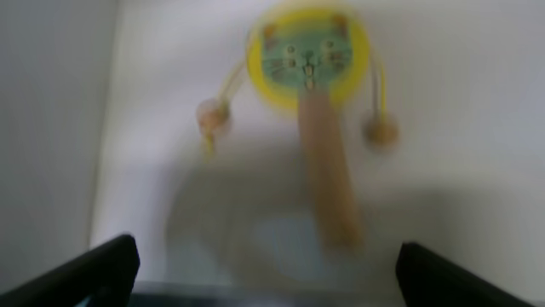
- What's the camera depth reading for the rattle drum at 308,60? A rough figure will do.
- I'd say 12 centimetres.
- What's the camera depth reading for pixel 303,283? A rough figure will do.
- I'd say 11 centimetres.
- What's the camera depth reading for pixel 476,185? A rough figure will do.
- I'd say 11 centimetres.
- What's the camera depth reading for pixel 227,124? A rough figure will do.
- I'd say 13 centimetres.
- What's the camera depth reading for pixel 200,14? A rough figure will do.
- I'd say 14 centimetres.
